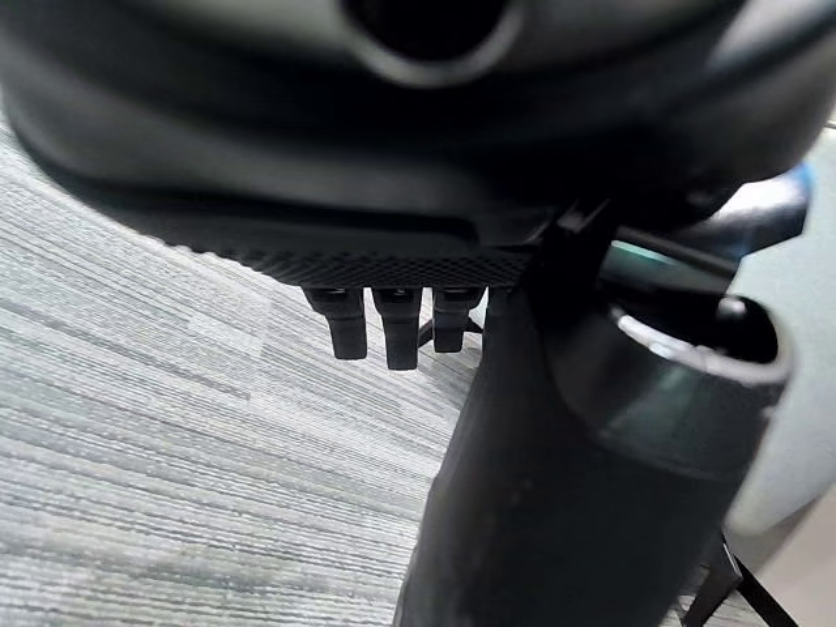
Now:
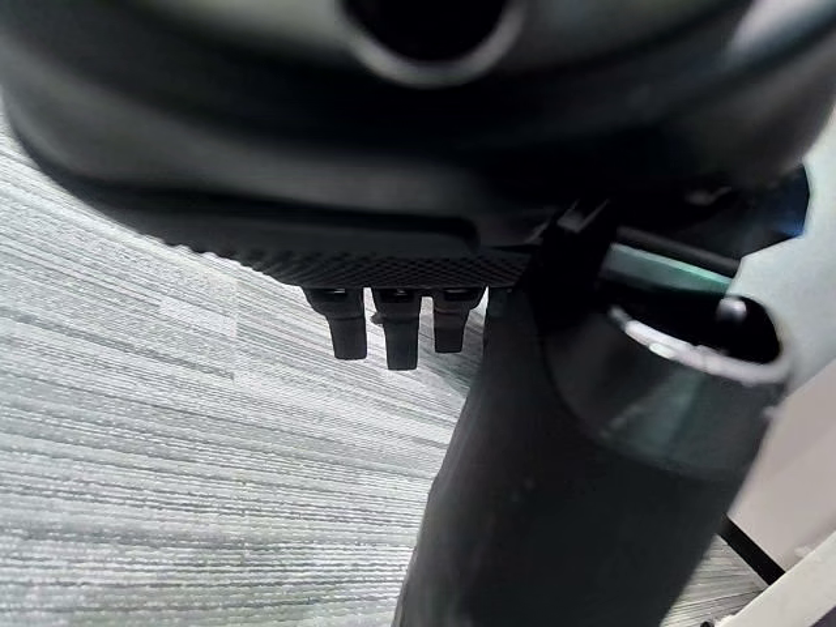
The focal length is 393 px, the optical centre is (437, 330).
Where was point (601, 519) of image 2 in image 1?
on the gripper
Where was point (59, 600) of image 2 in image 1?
[23, 624]
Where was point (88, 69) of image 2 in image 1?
on the gripper
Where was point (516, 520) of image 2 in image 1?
on the gripper
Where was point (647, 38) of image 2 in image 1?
on the gripper
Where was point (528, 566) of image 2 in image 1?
on the gripper
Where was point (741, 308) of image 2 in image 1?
on the gripper
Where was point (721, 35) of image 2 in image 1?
on the gripper
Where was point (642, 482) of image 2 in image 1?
on the gripper
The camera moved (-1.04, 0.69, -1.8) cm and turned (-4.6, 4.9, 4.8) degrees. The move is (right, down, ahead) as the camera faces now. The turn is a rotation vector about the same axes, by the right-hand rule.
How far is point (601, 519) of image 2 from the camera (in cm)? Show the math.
Match in image 1: it moves with the camera, so can't triangulate
Estimated depth ~ 5.9 cm
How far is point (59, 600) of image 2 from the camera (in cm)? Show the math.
Match in image 1: (23, 624)
Lens distortion: too large to triangulate
Estimated depth ~ 18.4 cm
